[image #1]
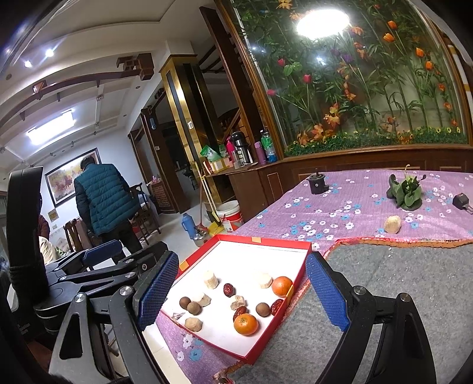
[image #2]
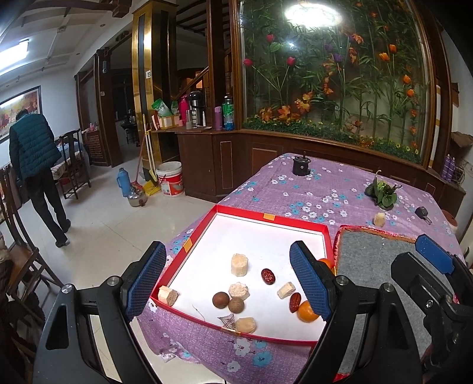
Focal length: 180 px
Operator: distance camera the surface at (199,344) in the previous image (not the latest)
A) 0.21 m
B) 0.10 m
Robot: A)
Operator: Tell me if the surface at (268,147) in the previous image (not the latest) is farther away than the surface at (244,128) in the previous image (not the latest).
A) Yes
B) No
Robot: B)
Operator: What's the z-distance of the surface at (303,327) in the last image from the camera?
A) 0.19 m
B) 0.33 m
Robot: A)
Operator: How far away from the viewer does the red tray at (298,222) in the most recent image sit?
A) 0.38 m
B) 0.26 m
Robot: A)
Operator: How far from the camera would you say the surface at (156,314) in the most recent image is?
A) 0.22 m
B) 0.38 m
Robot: A)
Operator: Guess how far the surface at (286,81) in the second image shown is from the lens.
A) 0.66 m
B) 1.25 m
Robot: B)
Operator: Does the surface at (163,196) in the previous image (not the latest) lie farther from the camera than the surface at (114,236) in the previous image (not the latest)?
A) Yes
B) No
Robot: A)
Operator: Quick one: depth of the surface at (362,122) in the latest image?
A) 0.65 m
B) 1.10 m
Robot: B)
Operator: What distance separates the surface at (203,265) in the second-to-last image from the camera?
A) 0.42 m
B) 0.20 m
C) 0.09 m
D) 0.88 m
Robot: A)
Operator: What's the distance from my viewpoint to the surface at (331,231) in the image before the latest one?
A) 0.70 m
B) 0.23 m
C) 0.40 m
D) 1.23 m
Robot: C)
